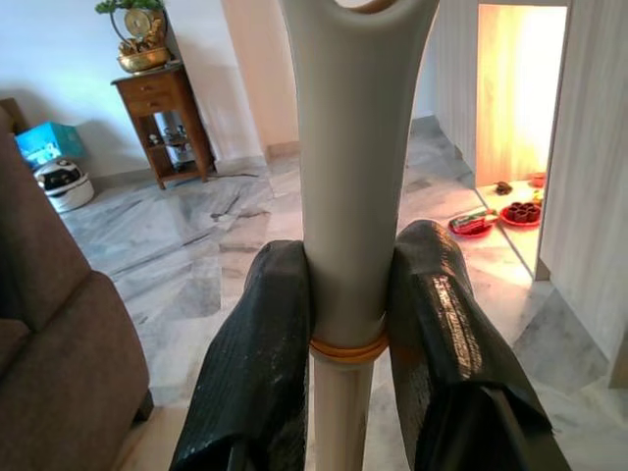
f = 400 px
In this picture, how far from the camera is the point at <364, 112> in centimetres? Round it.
7 cm

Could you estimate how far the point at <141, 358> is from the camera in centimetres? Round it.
100 cm

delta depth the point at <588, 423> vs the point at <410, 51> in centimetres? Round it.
77 cm

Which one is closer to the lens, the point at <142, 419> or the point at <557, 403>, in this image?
The point at <557, 403>

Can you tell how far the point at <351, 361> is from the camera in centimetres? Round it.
10 cm

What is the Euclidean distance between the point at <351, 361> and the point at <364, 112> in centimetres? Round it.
6 cm

